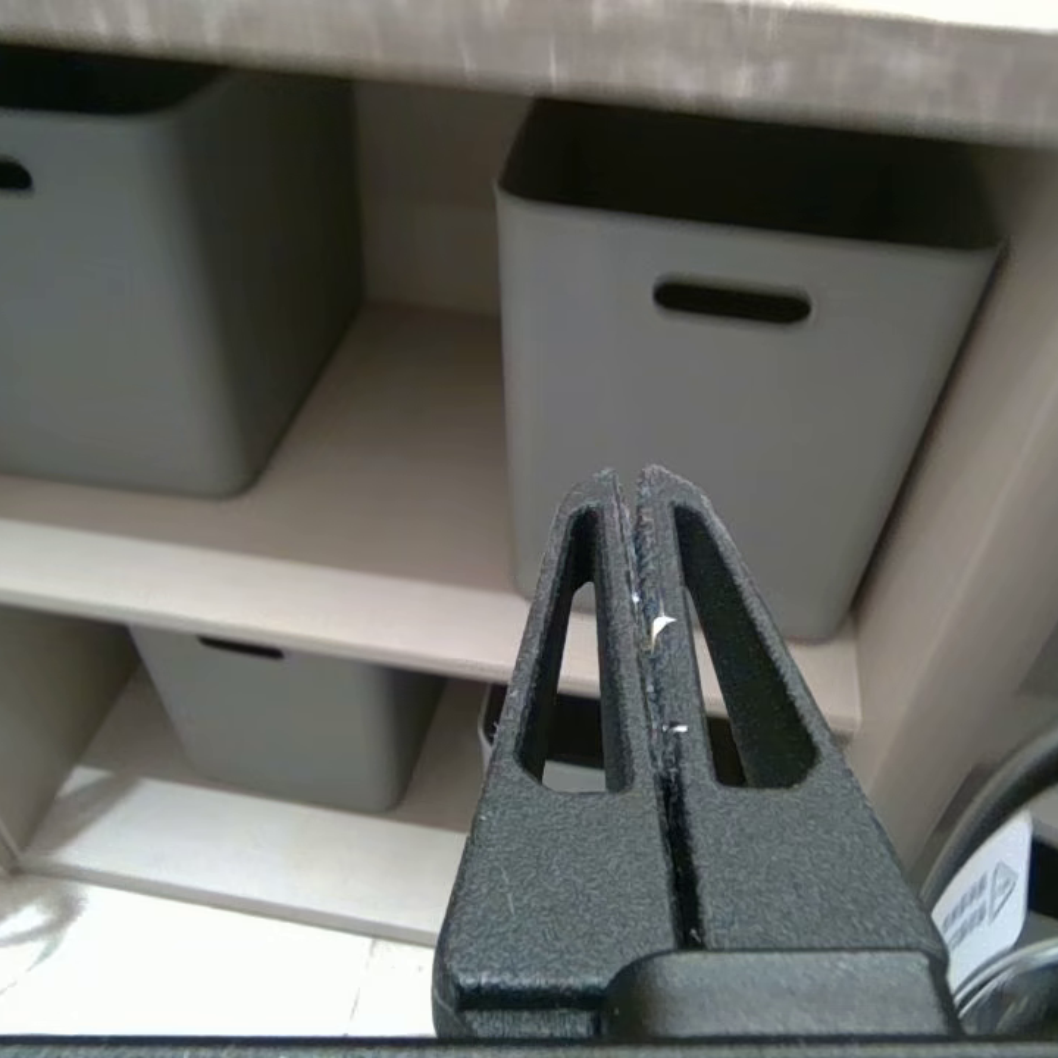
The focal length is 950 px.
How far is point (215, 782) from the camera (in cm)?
100.1
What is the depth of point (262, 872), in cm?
94.0
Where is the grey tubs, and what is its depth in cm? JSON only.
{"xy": [738, 354], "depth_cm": 49.7}
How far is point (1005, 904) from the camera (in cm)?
35.1
